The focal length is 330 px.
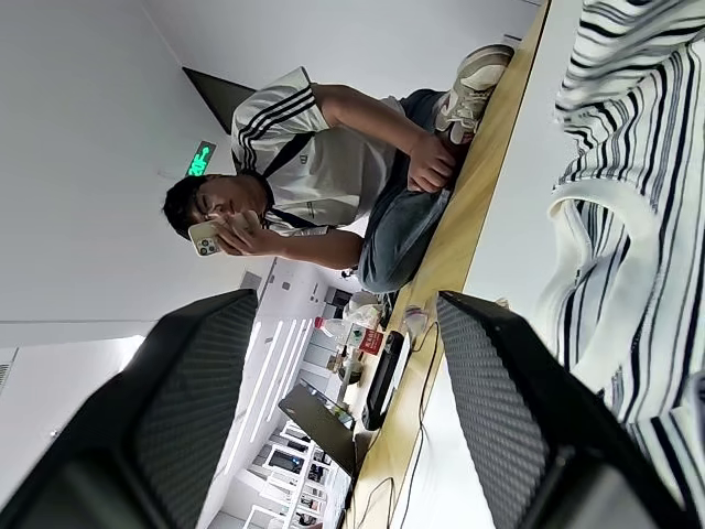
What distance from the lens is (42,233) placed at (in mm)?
1751

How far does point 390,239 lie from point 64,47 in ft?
6.278

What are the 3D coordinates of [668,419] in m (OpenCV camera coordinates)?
(0.112, 0.049, 0.117)

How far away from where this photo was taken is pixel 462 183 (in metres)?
0.699

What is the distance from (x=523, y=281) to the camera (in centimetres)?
28.0

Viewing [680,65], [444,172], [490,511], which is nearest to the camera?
[490,511]

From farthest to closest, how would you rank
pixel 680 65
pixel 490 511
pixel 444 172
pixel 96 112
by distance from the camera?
pixel 96 112, pixel 444 172, pixel 680 65, pixel 490 511

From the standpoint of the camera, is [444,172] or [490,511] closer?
[490,511]

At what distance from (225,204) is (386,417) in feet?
2.360

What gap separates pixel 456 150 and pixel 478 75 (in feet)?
0.521

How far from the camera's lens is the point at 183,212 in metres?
0.958

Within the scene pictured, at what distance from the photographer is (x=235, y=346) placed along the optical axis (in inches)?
3.36

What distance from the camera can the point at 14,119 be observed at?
146.4 cm

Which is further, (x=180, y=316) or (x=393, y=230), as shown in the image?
(x=393, y=230)

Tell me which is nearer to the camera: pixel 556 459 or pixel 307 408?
pixel 556 459

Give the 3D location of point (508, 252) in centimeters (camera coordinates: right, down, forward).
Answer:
(15.5, -3.0, 33.2)

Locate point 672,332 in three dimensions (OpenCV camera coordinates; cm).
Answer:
(12.2, 1.9, 12.7)

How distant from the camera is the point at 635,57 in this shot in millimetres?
190

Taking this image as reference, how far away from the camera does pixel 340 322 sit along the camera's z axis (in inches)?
34.27

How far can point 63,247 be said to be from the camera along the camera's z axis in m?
1.893

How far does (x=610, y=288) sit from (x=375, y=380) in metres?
0.602

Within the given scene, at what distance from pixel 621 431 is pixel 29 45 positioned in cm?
225.9

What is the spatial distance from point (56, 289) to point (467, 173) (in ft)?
7.624
